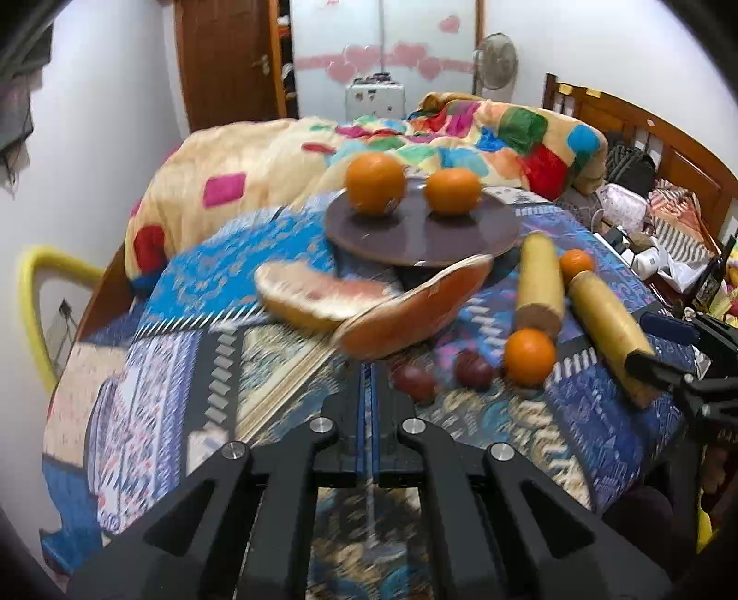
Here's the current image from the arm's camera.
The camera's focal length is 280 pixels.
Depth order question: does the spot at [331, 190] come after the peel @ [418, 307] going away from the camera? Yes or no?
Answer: Yes
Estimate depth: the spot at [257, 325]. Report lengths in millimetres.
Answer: 195
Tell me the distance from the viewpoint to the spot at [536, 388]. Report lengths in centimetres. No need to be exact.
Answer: 14
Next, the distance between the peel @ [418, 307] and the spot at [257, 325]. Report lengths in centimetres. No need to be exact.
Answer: 12
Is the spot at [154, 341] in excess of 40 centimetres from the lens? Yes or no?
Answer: No
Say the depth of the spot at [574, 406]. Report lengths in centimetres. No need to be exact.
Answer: 13
